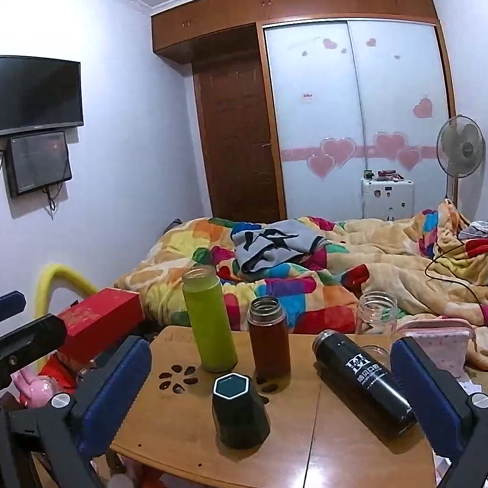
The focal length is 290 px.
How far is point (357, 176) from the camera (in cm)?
221.7
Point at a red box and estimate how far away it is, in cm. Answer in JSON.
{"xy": [104, 317], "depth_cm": 66.7}
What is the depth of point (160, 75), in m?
2.19
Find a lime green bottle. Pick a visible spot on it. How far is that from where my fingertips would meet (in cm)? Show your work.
Where the fingertips would meet: pixel (270, 339), depth: about 12.9 cm
Lime green bottle: pixel (201, 286), depth: about 41.6 cm
Ahead = object depth - fingertip depth = 41.6 - 12.9 = 28.7 cm
Right of the fingertips: about -10.0 cm
Down from the fingertips: about 0.1 cm
Total distance = sqrt(ahead^2 + right^2 + down^2) = sqrt(28.7^2 + (-10.0)^2 + 0.1^2) = 30.4 cm
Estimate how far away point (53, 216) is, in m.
1.23
